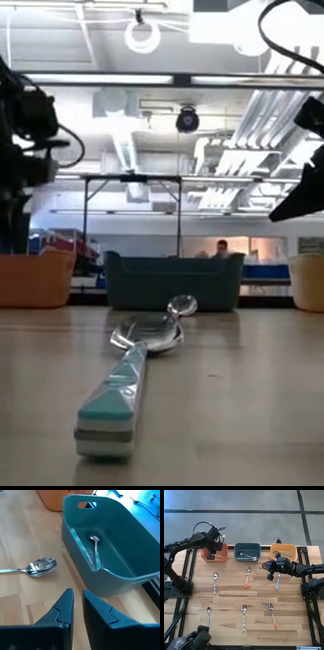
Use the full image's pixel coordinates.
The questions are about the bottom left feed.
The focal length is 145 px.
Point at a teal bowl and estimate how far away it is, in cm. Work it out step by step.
Location: (131, 556)
Opposite edges: (71, 556), (138, 522)
Span in the image = √((138 - 71)² + (556 - 522)²) = 75 px
Real span ≈ 15.1 cm
Distance from the camera = focal length × real span / span in the image = 145 × 15.1 / 75 = 29.2 cm
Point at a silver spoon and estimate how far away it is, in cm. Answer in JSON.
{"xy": [95, 545], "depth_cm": 31.9}
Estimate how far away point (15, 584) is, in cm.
22.6
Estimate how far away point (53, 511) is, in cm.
37.4
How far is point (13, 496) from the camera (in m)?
0.368
